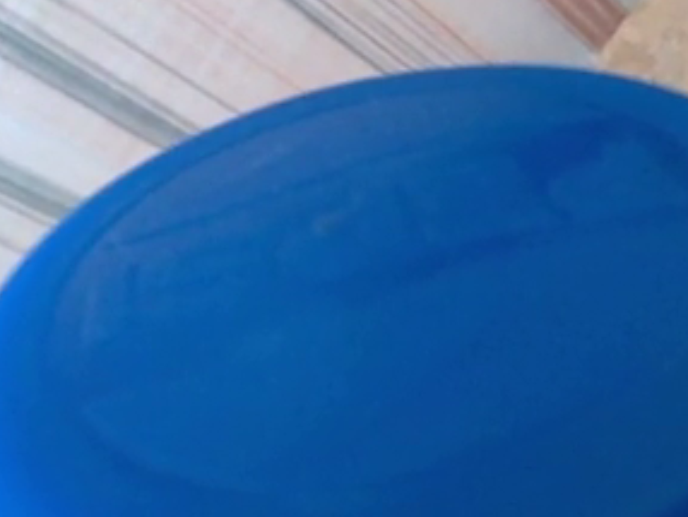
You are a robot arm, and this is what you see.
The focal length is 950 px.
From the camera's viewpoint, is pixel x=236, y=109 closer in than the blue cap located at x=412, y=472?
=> no
